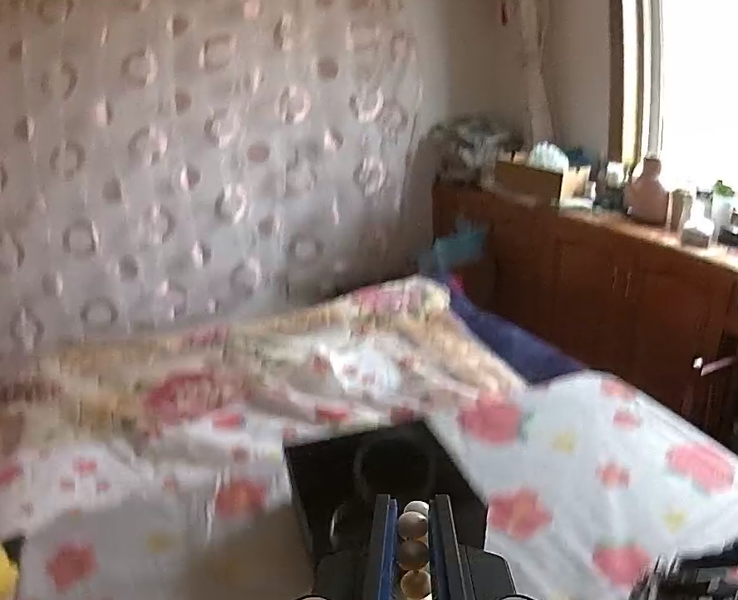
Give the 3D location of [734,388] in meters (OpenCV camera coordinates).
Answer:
(0.975, 0.201, 1.101)

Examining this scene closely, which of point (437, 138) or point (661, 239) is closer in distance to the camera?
point (661, 239)

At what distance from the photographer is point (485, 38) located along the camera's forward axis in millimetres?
2325

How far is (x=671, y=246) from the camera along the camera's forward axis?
53.73 inches

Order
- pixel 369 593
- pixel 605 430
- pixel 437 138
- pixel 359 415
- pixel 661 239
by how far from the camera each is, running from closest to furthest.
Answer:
pixel 369 593, pixel 605 430, pixel 359 415, pixel 661 239, pixel 437 138

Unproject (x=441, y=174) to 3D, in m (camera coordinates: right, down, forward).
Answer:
(0.347, -0.629, 2.463)

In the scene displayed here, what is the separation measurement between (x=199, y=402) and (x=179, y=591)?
2.689ft

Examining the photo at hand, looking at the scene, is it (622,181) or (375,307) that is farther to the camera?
(622,181)

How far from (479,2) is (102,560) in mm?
2691

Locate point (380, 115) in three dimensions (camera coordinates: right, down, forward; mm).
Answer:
(38, -842, 2226)

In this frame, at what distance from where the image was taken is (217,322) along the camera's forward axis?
221.2 centimetres

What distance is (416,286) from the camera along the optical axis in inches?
63.69

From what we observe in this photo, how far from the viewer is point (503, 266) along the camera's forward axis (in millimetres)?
2101

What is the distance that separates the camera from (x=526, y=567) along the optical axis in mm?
341

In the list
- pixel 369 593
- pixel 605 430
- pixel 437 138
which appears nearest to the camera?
pixel 369 593

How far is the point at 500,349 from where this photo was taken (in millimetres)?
1295

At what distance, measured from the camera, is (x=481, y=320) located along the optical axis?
56.75 inches

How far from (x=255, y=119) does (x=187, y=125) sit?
28.4 centimetres

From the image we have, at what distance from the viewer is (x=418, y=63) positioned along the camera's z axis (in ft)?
7.298

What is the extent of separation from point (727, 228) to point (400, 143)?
1.456 metres

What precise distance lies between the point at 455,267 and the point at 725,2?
5.337ft

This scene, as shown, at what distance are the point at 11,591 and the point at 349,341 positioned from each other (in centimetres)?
103.3

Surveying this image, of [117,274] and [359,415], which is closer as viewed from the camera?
[359,415]
